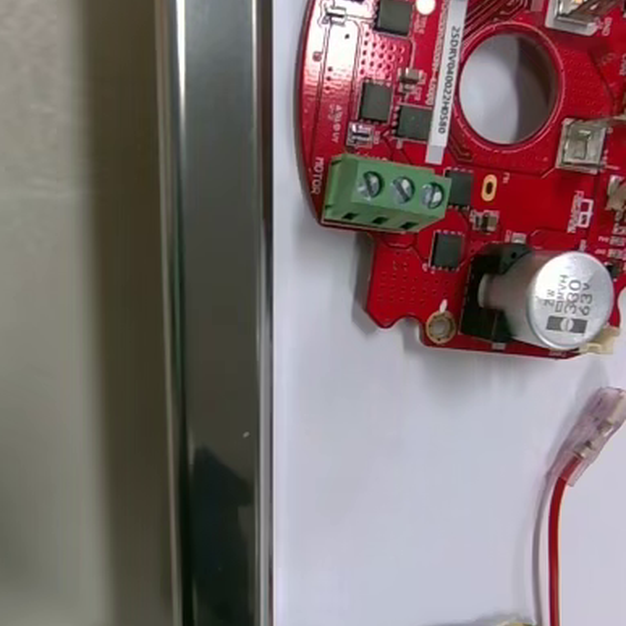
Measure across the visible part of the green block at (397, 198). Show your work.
Actual span ~ 2.1 cm
Endpoints: (328, 186), (447, 207)
Span in pixels = sqrt((447 - 328)**2 + (207 - 186)**2) = 121 px
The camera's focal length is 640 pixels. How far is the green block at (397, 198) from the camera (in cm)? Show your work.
Distance = focal length * actual span / span in pixels = 640 * 2.1 / 121 = 11.1 cm
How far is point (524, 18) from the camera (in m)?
0.113
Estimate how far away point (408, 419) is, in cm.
13.1
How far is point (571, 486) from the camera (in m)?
0.148
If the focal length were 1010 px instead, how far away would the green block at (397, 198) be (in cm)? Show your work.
Distance = focal length * actual span / span in pixels = 1010 * 2.1 / 121 = 17.5 cm
